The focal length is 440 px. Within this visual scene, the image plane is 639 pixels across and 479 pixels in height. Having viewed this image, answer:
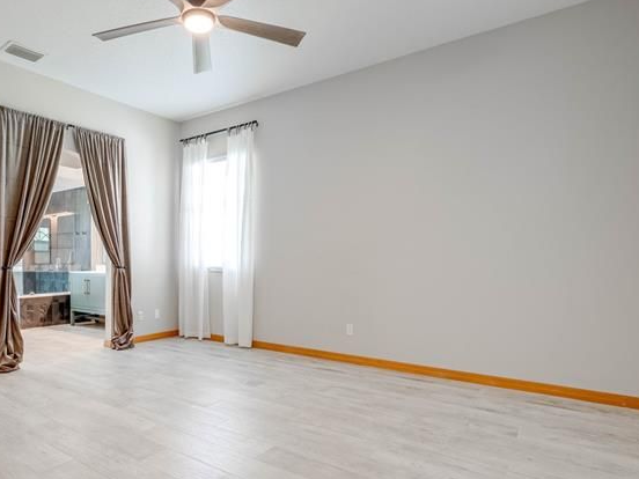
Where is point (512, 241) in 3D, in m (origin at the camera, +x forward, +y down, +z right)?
(3.87, 0.03, 1.49)

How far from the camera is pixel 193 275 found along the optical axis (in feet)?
18.3

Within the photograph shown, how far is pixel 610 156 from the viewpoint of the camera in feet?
11.8

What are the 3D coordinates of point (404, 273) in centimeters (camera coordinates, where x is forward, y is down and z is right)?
(429, 34, 74)

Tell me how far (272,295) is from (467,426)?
2700 millimetres

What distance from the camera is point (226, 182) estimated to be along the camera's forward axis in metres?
5.36

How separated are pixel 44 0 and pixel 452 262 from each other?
3.83m

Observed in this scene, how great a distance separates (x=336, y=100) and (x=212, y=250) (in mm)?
2358

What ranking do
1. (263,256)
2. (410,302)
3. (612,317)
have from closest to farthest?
(612,317), (410,302), (263,256)

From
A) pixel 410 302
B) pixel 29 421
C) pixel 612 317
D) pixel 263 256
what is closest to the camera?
pixel 29 421

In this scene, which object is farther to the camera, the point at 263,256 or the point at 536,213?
the point at 263,256

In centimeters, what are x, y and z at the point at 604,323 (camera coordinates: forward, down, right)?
(354, 63, 200)

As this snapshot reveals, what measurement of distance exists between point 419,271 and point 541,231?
98 cm

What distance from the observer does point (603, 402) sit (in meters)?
3.48

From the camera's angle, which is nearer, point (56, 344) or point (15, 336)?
point (15, 336)

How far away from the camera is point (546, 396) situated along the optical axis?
362 cm

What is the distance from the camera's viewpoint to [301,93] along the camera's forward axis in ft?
16.4

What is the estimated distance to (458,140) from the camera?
162 inches

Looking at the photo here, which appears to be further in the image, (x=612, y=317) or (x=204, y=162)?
(x=204, y=162)

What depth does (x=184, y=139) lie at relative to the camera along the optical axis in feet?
18.9

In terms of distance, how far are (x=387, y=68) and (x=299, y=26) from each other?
1.14 meters

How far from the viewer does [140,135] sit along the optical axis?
5316 millimetres

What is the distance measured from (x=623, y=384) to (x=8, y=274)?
509 cm
